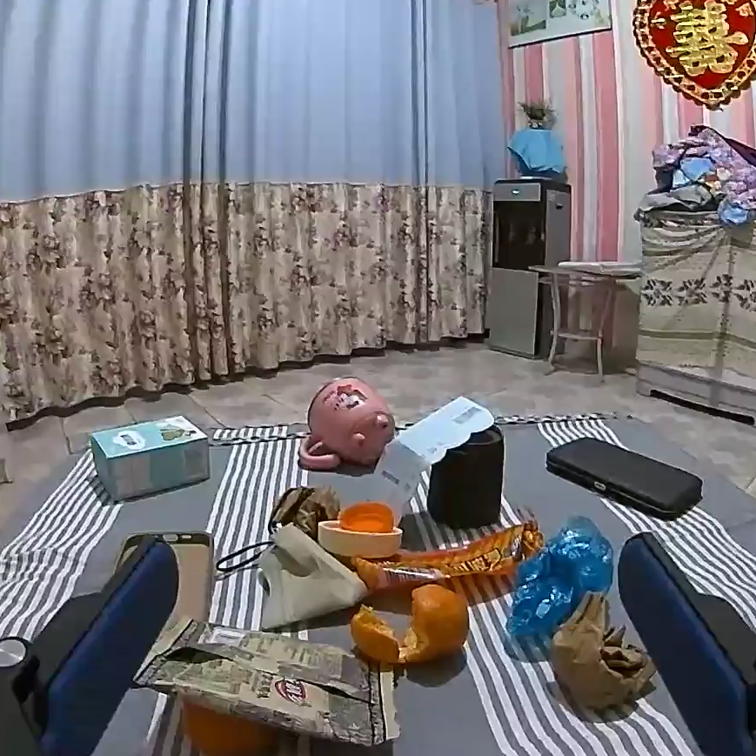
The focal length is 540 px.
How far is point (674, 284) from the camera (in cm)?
209.9
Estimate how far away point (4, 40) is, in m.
1.447
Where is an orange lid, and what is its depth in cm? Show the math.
Location: (368, 514)
Edges: (339, 517), (394, 517)
Span in the image = 394 − 339 = 55 px
Physical span ≈ 4.2 cm
Depth = focal length × physical span ÷ span in the image = 540 × 4.2 ÷ 55 = 41.2 cm
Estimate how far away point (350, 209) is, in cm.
272.3
